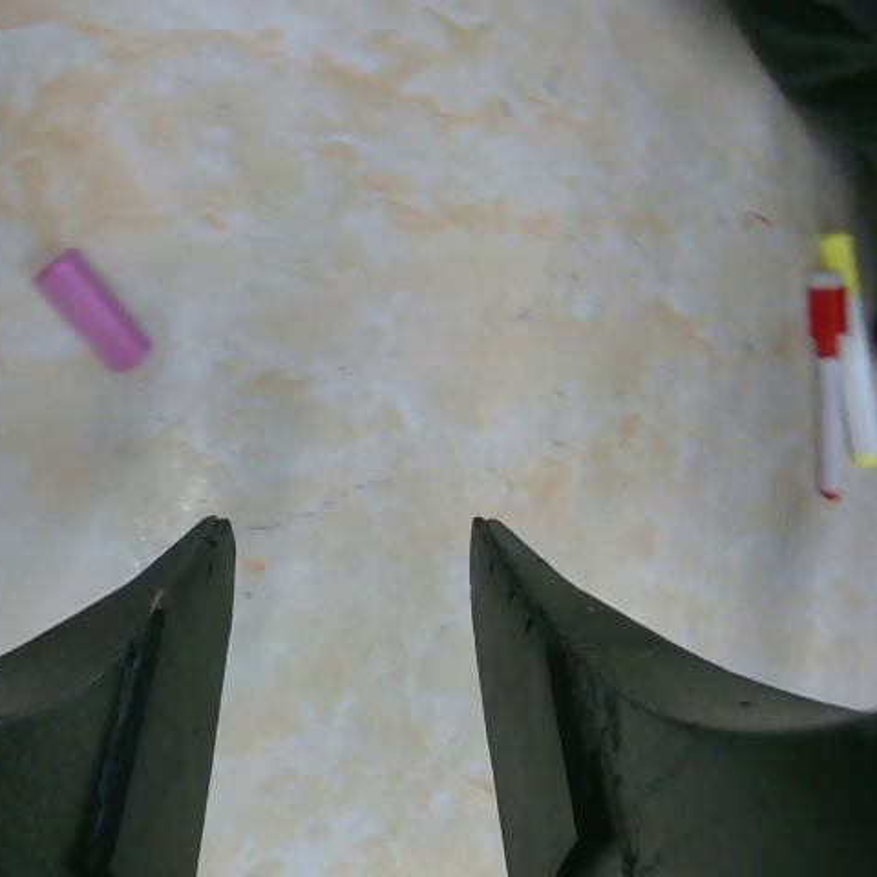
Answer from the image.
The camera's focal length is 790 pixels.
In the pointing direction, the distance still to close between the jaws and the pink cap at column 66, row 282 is 67 mm.
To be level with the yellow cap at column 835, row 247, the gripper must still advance 222 mm.
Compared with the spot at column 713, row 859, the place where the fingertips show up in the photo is higher.
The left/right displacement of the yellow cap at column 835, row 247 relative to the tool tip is 225 mm to the right.
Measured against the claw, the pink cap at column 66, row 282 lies left.
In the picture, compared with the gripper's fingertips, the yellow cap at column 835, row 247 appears higher.
